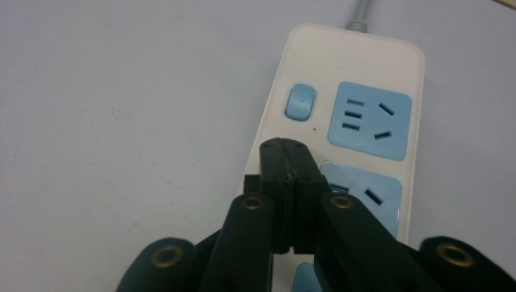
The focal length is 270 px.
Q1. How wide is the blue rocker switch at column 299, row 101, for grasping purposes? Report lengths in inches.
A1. 0.4 inches.

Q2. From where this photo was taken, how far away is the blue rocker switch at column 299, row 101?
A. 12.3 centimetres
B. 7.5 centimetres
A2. A.

